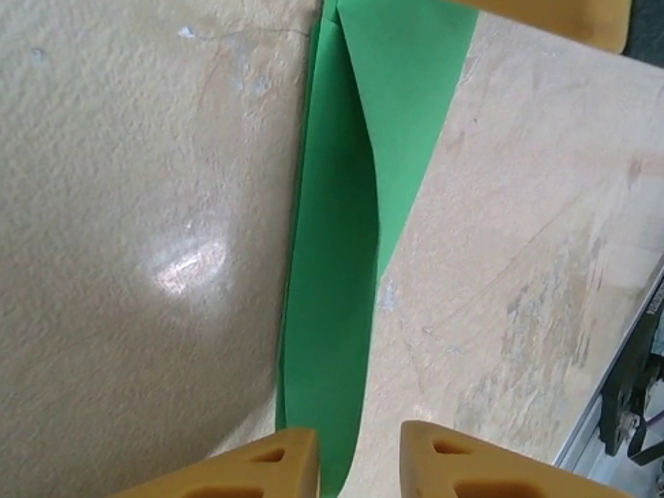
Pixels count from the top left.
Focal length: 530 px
Report the depth value at the spot at pixel x=586, y=455. I need it in mm. -> 334
Which sits in front relative to the camera, the spot at pixel x=616, y=276 or the spot at pixel x=213, y=195? -> spot at pixel x=213, y=195
What's the camera's distance to the spot at pixel x=394, y=450, in mm? -> 148
Guess how far the spot at pixel x=293, y=294 is from the lens. I need it in mm. -> 102
Please estimate how far the spot at pixel x=213, y=195 lies from the spot at pixel x=293, y=294. I need it in mm. -> 26
